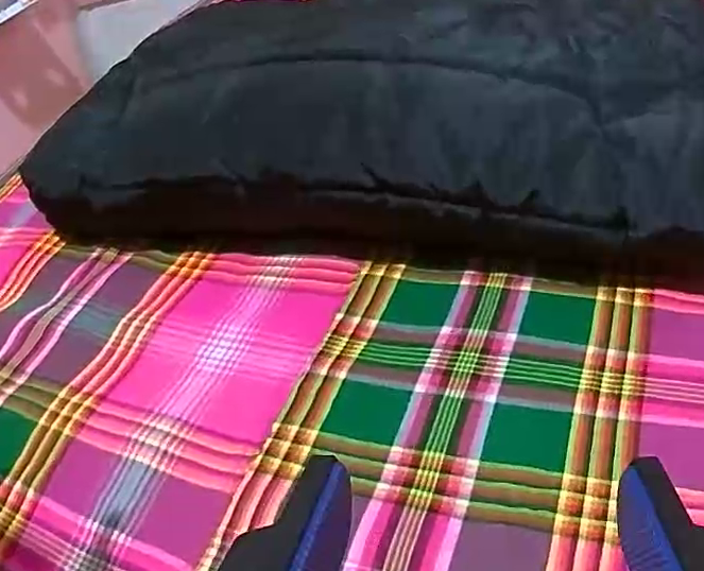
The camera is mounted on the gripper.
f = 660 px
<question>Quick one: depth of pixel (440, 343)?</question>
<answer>Roughly 325 mm</answer>
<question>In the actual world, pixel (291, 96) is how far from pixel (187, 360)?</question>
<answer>Roughly 155 mm</answer>
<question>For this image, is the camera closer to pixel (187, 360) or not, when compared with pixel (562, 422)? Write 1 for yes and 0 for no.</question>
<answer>0</answer>
